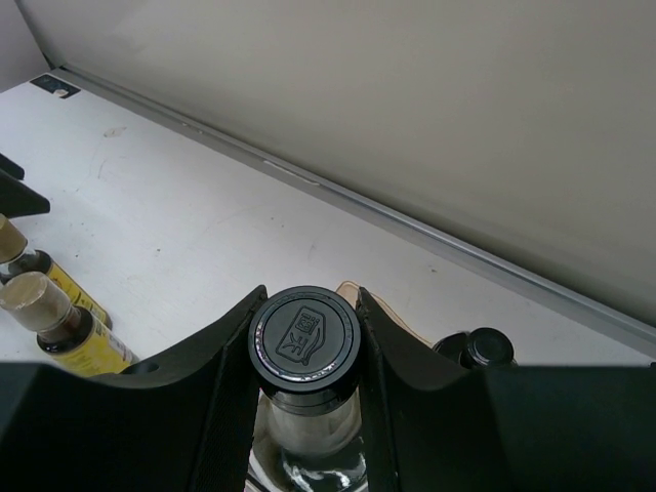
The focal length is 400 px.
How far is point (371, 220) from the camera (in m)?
0.48
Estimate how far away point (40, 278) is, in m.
0.24
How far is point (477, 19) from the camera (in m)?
0.32
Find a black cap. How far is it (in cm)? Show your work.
Location: (303, 335)
Endpoints: (304, 286), (304, 414)
Span in pixels = 414 - 286 = 128 px
Real span: about 3.5 cm
Distance = focal length * real span / span in pixels = 400 * 3.5 / 128 = 10.9 cm
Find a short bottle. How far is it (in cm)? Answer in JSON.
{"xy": [72, 335], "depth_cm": 26.6}
